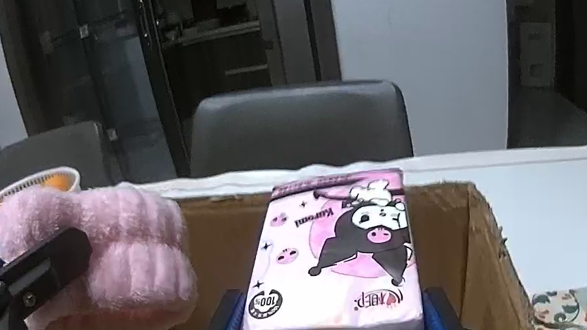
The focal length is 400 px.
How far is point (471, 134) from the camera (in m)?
1.395
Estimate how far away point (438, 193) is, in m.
0.209
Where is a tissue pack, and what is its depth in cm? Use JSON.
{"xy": [335, 288], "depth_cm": 11.2}
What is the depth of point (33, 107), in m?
1.554
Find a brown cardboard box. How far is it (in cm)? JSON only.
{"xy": [462, 255], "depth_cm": 22.4}
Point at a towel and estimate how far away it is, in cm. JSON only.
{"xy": [136, 288], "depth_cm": 13.8}
